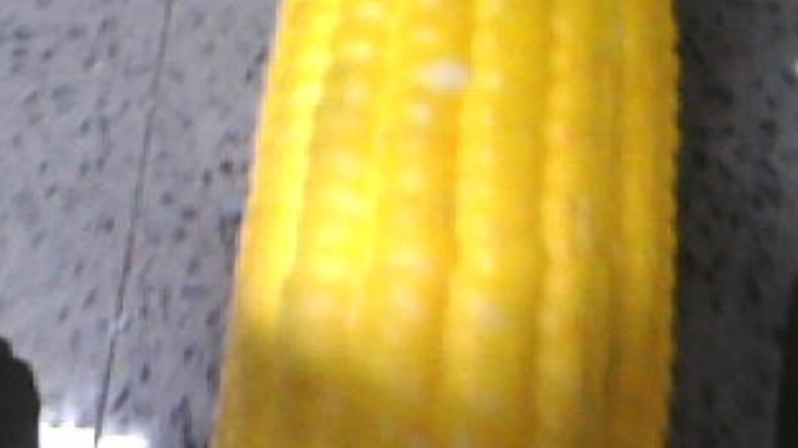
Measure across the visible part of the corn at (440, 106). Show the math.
Physical size: about 4.6 cm
Opposite edges: (264, 97), (673, 120)
Size in pixels = sqrt((673 - 264)^2 + (120 - 97)^2) = 410 px
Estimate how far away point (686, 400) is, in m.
0.166
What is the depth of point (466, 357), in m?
0.122
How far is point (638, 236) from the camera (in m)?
0.133
